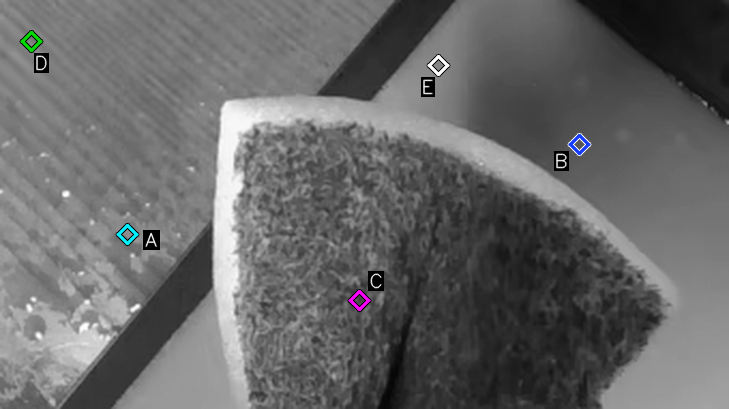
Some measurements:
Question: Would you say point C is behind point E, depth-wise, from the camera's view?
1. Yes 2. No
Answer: 2

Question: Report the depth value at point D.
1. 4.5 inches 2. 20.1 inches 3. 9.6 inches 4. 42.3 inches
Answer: 3

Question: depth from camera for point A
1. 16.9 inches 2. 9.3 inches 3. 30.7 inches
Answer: 2

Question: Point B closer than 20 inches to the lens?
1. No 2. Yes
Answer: 2

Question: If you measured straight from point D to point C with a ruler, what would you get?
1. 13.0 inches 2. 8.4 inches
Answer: 2

